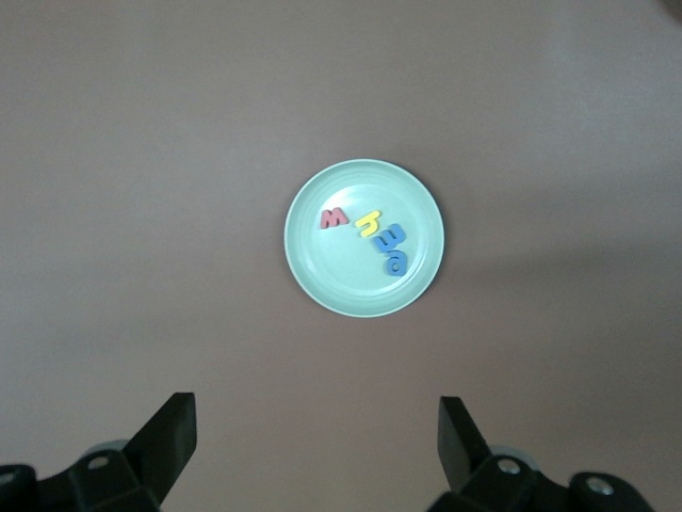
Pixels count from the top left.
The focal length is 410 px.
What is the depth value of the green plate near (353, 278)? about 21.6 inches
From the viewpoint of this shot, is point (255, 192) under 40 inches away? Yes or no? yes
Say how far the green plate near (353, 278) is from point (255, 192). about 6.8 inches
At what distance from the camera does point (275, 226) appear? about 21.8 inches
